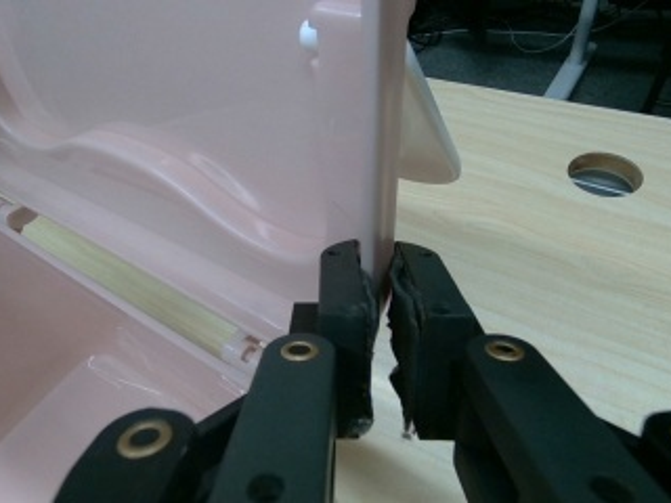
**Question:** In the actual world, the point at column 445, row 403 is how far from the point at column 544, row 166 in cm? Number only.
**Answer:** 31.6

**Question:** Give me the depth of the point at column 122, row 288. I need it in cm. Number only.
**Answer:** 33.0

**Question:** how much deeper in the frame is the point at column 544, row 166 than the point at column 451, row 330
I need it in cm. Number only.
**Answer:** 27.1

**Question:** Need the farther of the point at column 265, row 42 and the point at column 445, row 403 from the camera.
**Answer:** point at column 265, row 42

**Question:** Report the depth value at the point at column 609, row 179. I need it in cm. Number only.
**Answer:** 34.5

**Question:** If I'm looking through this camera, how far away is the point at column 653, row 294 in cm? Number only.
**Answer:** 26.6

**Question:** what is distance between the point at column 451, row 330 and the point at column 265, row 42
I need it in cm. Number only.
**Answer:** 8.5

